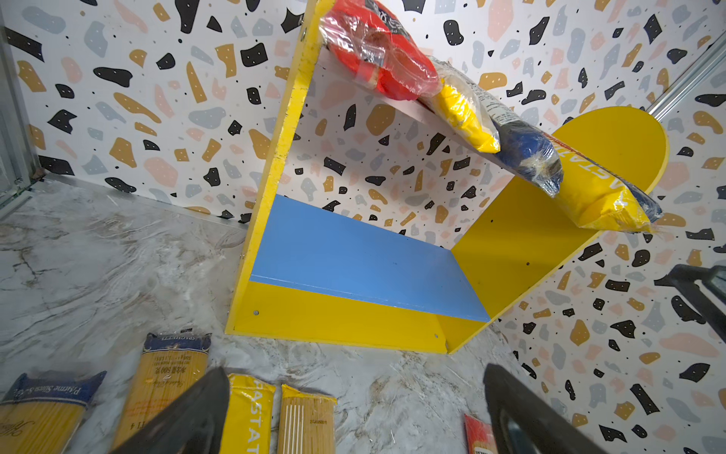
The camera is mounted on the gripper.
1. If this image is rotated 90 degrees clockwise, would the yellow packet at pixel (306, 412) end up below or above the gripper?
above
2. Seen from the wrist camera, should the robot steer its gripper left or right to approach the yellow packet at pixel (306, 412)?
left
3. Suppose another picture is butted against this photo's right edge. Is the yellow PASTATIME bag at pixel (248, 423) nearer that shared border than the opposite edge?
no
